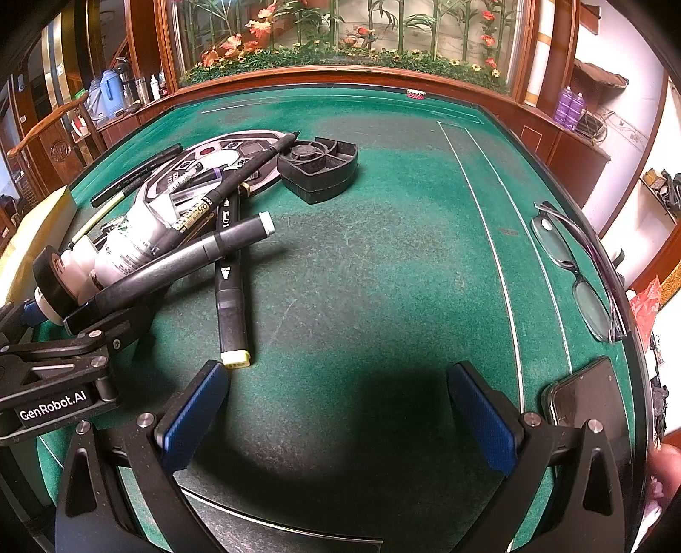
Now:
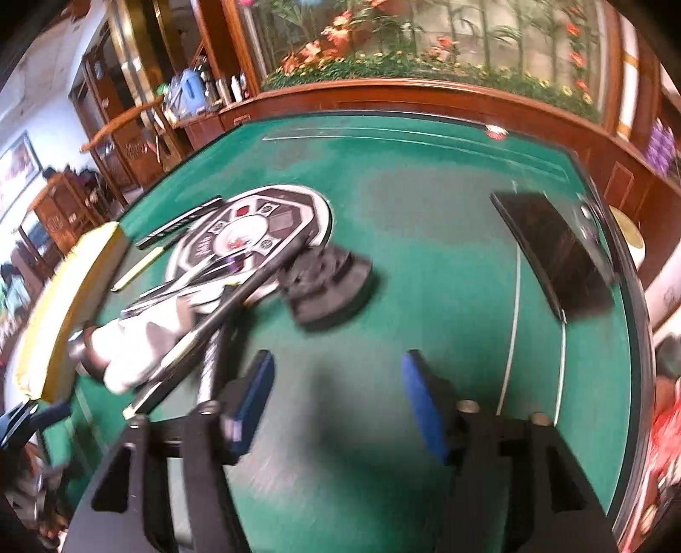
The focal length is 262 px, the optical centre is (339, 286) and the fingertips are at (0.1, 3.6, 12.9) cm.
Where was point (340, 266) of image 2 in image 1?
[333, 147]
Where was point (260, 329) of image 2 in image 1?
[261, 209]
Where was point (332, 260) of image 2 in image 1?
[323, 145]
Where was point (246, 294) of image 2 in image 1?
[248, 176]
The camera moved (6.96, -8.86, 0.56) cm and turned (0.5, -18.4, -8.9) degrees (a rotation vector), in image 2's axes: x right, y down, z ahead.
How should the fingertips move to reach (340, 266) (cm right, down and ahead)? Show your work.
Match in image 1: (333, 147)
Lens distortion: too large to triangulate
Depth by eye ~ 16.9 cm
Right of the camera = (x - centre x) * depth / focal length = (340 - 339) * 16.9 / 262 = 0.1 cm
Down from the camera = (y - centre y) * depth / focal length = (266 - 286) * 16.9 / 262 = -1.3 cm
From the fingertips = (right, down, depth) - fingertips = (0.1, -1.3, 16.9) - (0.1, 3.6, 12.9) = (0.0, -4.9, 4.0) cm
Would closing now pinch that exact spot? no
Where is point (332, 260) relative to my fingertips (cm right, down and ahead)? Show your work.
Match in image 1: (323, 145)
Lens distortion: too large to triangulate
Depth by eye ~ 17.5 cm
Right of the camera = (x - centre x) * depth / focal length = (332 - 339) * 17.5 / 262 = -0.5 cm
Down from the camera = (y - centre y) * depth / focal length = (260 - 286) * 17.5 / 262 = -1.7 cm
From the fingertips = (right, down, depth) - fingertips = (-0.5, -1.7, 17.5) - (0.1, 3.6, 12.9) = (-0.6, -5.3, 4.6) cm
Would closing now pinch that exact spot? no
